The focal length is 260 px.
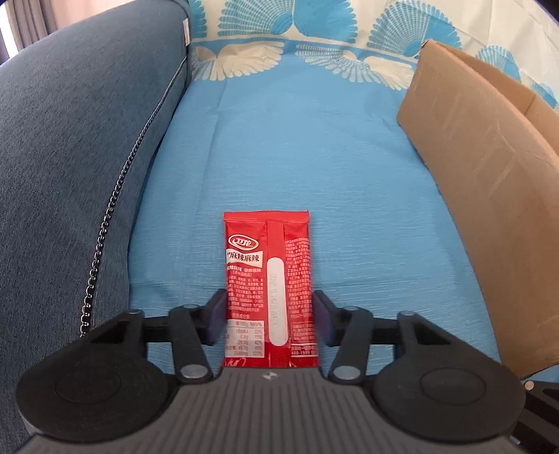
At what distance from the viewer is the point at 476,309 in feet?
0.542

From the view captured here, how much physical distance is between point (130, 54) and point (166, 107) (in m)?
0.104

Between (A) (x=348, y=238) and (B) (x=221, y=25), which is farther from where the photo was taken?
(B) (x=221, y=25)

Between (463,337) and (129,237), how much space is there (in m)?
0.287

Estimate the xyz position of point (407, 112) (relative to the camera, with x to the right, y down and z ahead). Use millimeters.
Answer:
(176, -156, 278)

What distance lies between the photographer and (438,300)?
170 millimetres

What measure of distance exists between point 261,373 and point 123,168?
197 millimetres

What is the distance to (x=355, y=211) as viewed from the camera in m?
0.216

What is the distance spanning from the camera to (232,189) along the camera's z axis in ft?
0.736

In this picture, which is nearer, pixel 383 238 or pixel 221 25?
pixel 383 238

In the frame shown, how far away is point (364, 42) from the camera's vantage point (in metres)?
0.401

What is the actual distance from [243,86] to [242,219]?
262 mm

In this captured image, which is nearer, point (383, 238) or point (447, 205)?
point (383, 238)

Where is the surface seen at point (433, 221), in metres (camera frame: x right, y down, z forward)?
(0.154, -0.011, 0.214)

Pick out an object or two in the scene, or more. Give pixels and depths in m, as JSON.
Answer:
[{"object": "dark blue sofa armrest", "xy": [70, 175], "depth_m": 0.117}, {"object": "patterned cushion", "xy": [314, 35], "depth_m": 0.394}, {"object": "blue sofa cover", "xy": [297, 156], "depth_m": 0.251}, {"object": "long red snack packet", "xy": [269, 279], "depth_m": 0.154}, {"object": "open cardboard box", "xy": [471, 175], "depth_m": 0.184}]

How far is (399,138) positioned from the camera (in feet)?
0.932

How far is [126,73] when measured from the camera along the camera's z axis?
17.4cm

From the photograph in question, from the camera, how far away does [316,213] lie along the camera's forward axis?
0.213 m
